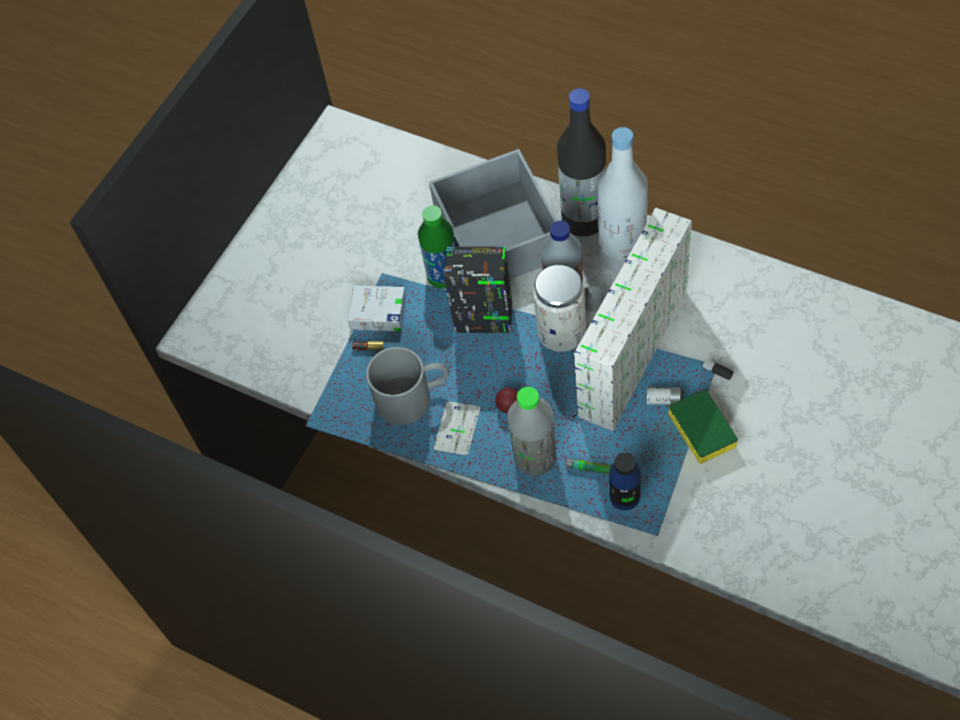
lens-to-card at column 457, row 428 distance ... 2.13 meters
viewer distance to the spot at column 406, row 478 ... 2.91 meters
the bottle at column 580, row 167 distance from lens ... 2.15 meters
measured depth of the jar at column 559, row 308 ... 2.08 meters
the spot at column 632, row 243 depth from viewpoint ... 2.19 meters
